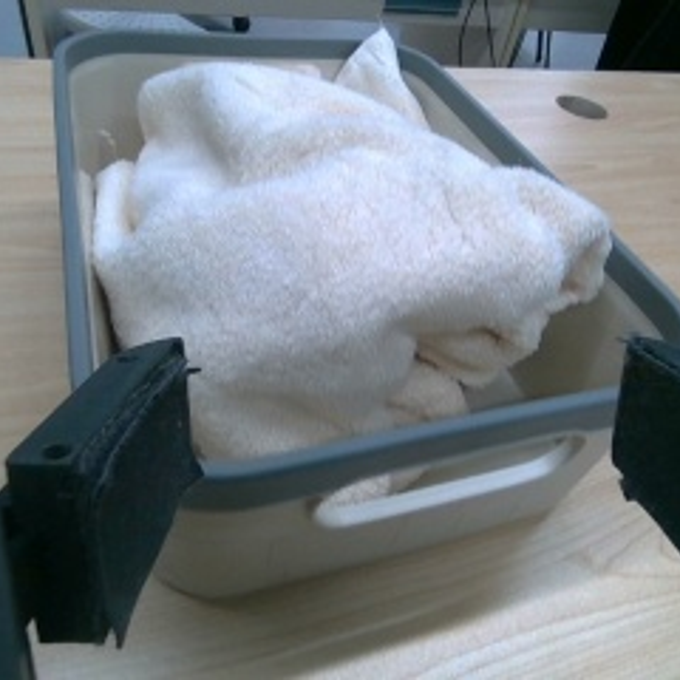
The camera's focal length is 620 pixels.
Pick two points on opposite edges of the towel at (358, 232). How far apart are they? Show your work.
Actual span ≈ 15.7 cm
Opposite edges: (104, 286), (564, 189)
Span in the image = √((564 − 104)² + (286 − 189)²) = 470 px
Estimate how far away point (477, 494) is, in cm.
18.9
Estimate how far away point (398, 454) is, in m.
0.151
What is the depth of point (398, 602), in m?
0.212
